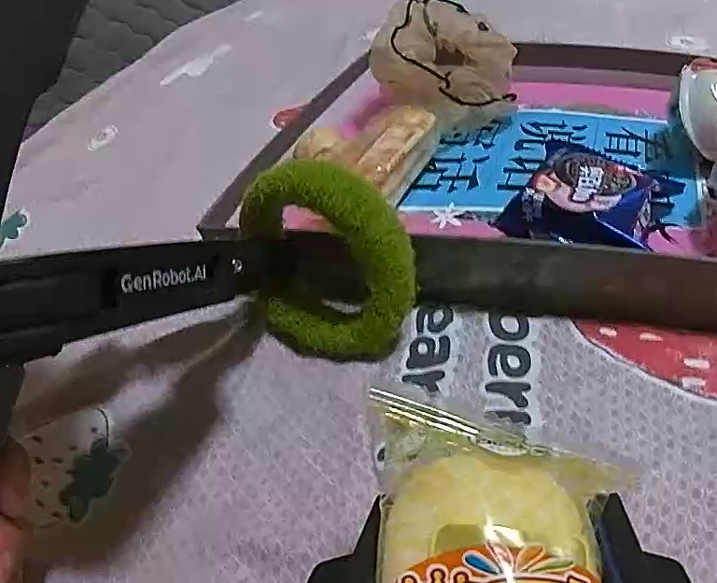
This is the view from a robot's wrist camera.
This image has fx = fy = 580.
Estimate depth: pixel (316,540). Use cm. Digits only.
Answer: 15.7
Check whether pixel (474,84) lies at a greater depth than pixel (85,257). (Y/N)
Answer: Y.
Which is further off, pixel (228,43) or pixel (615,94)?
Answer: pixel (228,43)
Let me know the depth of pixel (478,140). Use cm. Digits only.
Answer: 32.3
